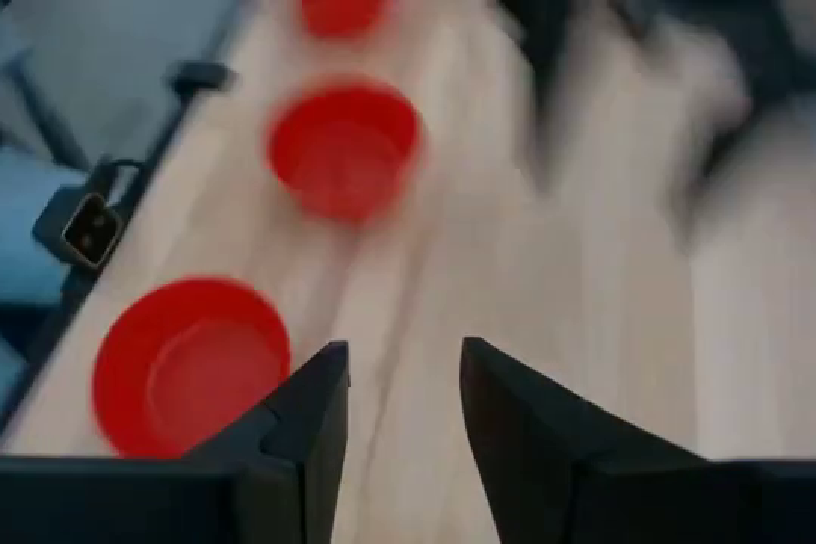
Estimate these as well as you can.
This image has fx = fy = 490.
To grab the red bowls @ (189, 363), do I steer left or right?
That's left.
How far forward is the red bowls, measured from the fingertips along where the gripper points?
Something like 189 mm.
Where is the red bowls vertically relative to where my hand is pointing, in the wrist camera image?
You need 115 mm down.
